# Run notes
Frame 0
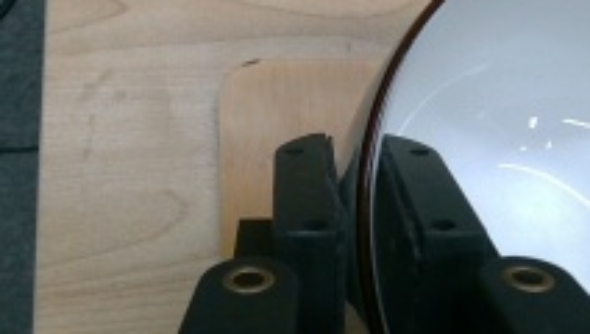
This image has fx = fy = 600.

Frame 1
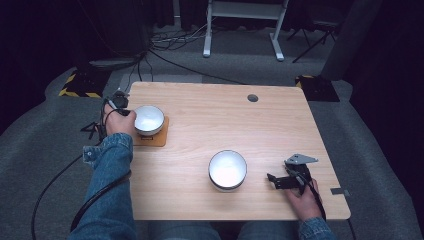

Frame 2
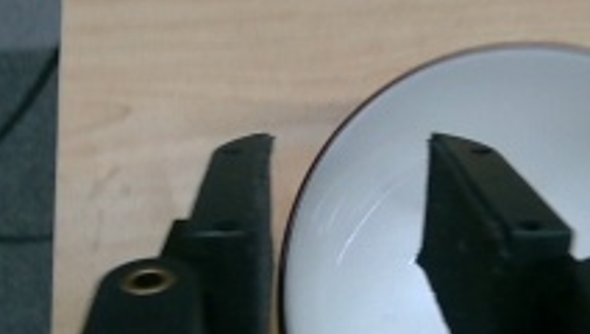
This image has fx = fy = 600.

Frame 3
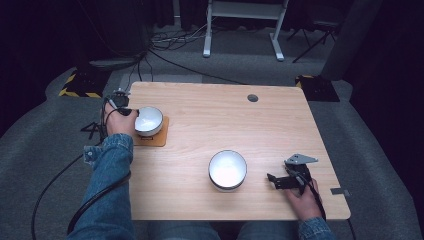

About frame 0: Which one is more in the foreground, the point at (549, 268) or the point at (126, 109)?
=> point at (549, 268)
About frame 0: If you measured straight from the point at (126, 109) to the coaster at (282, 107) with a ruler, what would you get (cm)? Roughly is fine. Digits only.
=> 5
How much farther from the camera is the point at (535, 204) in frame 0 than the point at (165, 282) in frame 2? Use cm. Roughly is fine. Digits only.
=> 9
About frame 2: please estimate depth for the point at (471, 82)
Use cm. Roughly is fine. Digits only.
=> 14
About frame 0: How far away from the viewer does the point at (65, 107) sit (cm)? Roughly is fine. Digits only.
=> 18
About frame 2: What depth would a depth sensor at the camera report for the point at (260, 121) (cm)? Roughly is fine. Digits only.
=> 21
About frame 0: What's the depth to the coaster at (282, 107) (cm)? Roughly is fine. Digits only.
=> 18
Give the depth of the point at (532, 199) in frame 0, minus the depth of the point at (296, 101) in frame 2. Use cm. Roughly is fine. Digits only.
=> -4
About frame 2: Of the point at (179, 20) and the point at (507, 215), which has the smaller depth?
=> point at (507, 215)
